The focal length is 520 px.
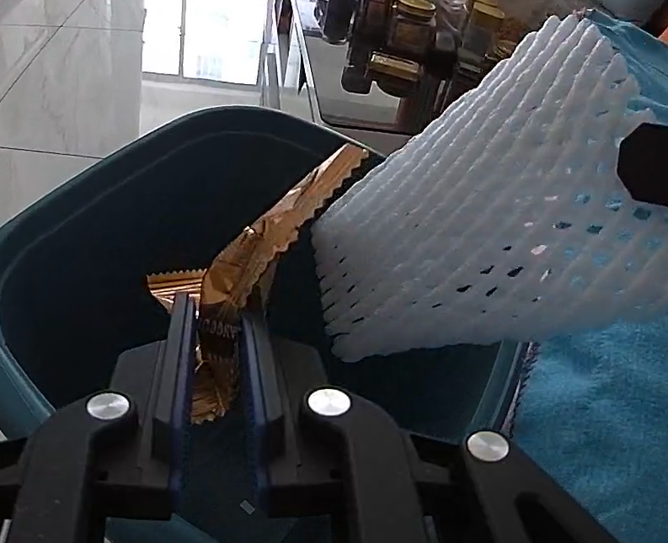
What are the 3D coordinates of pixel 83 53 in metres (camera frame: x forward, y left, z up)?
(1.422, 0.794, 0.695)

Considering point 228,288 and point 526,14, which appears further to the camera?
point 526,14

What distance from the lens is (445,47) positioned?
0.911 metres

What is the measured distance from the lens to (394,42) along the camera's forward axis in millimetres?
928

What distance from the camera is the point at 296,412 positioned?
83mm

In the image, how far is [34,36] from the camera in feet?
4.678

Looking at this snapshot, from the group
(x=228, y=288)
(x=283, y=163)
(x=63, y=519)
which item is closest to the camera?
(x=63, y=519)

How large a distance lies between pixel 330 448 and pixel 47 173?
1.174 meters

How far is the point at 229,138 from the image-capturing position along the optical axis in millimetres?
267

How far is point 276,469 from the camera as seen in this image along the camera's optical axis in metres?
0.073

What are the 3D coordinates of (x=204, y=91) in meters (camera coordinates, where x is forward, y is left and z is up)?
(1.433, 0.376, 0.531)

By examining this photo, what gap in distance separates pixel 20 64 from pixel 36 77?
11.6 centimetres

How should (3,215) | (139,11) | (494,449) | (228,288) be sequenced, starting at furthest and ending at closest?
(139,11) → (3,215) → (228,288) → (494,449)

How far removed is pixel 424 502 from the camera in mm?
75

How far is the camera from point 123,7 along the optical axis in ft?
5.633

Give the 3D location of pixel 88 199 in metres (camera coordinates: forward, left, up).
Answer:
(0.225, 0.116, 0.032)

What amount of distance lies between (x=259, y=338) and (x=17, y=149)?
1.244 metres

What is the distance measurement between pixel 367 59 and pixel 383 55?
34mm

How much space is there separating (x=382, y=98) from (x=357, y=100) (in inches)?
2.38

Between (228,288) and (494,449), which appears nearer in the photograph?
(494,449)

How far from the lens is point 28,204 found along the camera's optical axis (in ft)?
3.138

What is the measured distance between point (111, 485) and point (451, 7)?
1083 mm

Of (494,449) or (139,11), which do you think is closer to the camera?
(494,449)
